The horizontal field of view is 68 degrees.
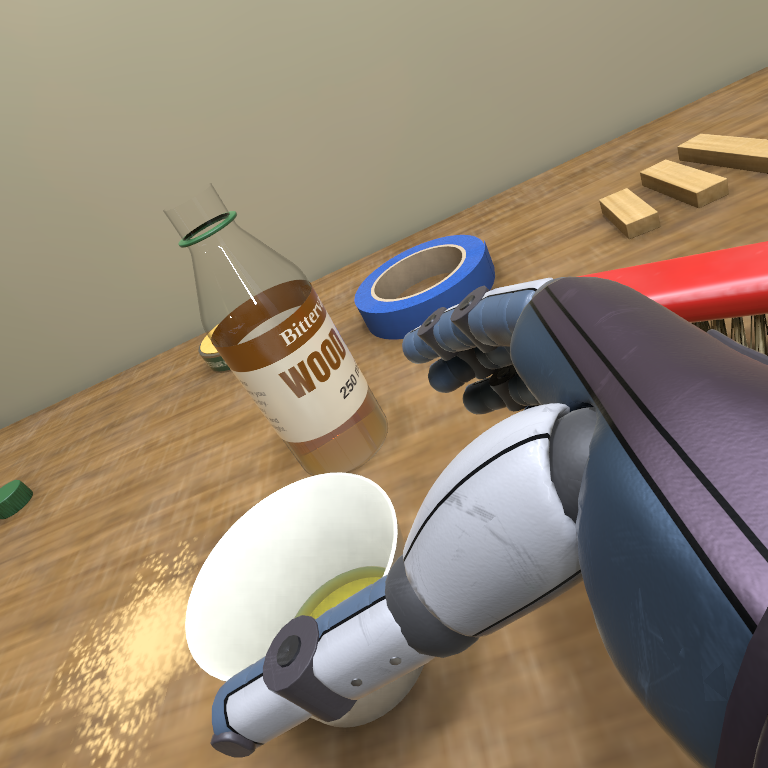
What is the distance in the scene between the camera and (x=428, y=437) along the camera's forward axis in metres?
0.323

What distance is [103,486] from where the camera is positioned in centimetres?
45.0

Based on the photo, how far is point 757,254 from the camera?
22.3cm

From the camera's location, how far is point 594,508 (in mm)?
66

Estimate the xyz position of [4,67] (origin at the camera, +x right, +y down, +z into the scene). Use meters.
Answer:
(-0.342, -0.285, 0.507)

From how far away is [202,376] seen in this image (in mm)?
541

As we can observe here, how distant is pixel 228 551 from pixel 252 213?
0.444 metres

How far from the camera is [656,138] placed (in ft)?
1.701

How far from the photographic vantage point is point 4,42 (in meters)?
0.497

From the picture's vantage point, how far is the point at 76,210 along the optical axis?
577 millimetres

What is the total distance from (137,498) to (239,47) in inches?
16.00

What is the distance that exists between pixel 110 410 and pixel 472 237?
0.399 m

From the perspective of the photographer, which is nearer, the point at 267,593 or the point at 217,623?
the point at 217,623

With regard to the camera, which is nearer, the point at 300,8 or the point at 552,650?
the point at 552,650

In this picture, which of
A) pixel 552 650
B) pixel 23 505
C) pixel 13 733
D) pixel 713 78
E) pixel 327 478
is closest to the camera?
pixel 552 650

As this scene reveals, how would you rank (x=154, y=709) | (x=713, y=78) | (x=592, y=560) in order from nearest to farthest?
(x=592, y=560) < (x=154, y=709) < (x=713, y=78)

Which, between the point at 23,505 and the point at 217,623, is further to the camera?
the point at 23,505

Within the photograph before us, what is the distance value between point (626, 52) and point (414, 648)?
0.617 m

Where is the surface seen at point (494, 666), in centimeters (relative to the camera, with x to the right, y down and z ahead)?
(4.0, 10.3, 20.5)

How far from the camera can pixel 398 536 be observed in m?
0.193

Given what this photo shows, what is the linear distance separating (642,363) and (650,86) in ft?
1.999

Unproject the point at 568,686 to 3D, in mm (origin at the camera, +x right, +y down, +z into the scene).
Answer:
(62, 102, 189)

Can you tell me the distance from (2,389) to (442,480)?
0.755 metres
